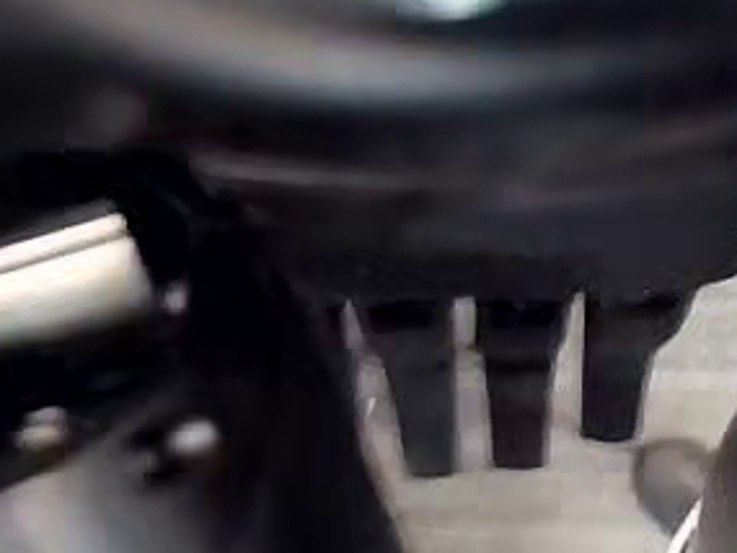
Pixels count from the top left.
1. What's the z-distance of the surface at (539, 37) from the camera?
6.4 cm
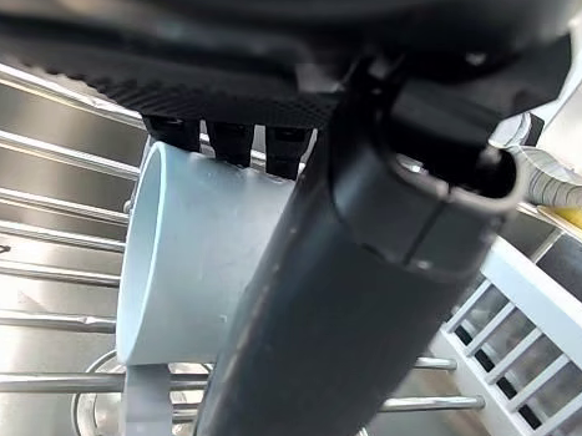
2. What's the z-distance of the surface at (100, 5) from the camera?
5.2 cm
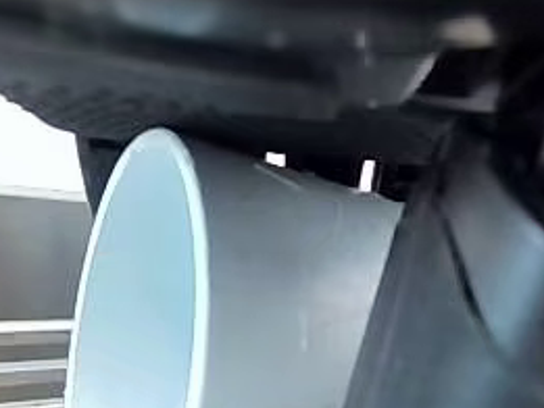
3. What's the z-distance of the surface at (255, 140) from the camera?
8.8 cm
